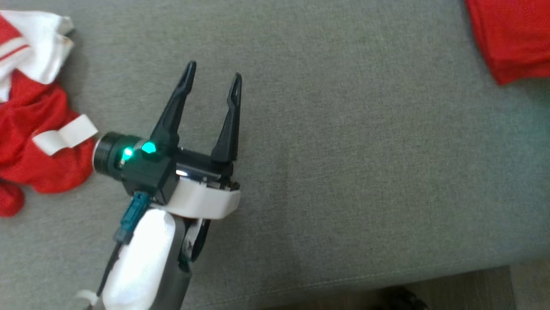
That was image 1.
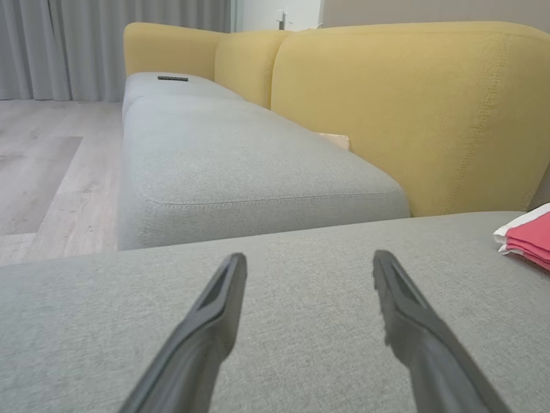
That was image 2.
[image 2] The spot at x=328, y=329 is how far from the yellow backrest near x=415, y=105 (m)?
~0.66 metres
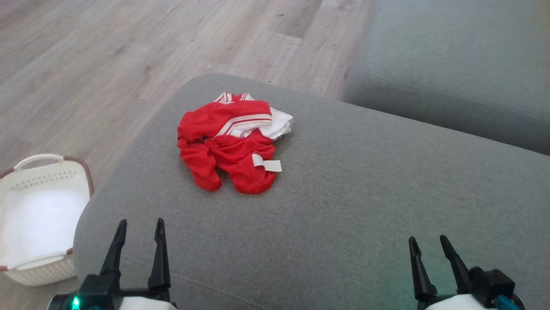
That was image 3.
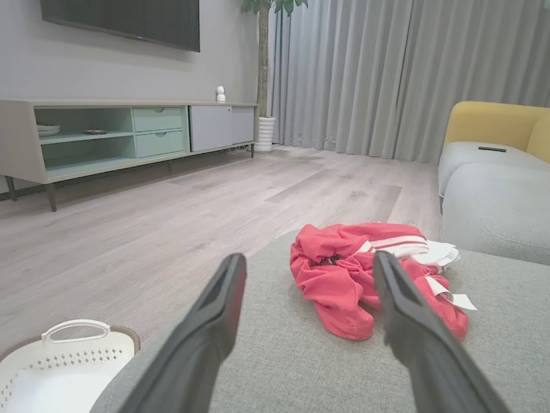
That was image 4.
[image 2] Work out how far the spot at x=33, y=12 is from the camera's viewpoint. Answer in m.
That's 2.90 metres.
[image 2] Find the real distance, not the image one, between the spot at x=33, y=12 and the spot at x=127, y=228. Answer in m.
About 3.34 metres.
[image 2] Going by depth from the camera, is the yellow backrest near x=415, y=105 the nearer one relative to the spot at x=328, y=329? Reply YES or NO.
NO
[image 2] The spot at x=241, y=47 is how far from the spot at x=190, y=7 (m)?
I get 1.79 metres.
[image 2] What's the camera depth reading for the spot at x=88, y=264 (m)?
About 0.29 metres.
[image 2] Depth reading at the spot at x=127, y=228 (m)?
0.55 metres or so.
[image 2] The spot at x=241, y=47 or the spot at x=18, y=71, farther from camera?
Probably the spot at x=18, y=71.
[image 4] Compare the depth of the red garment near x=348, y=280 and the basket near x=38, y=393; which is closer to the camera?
The red garment.
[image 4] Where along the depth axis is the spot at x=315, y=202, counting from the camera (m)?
Roughly 2.01 metres.
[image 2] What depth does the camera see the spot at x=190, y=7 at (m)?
Depth: 3.30 metres.
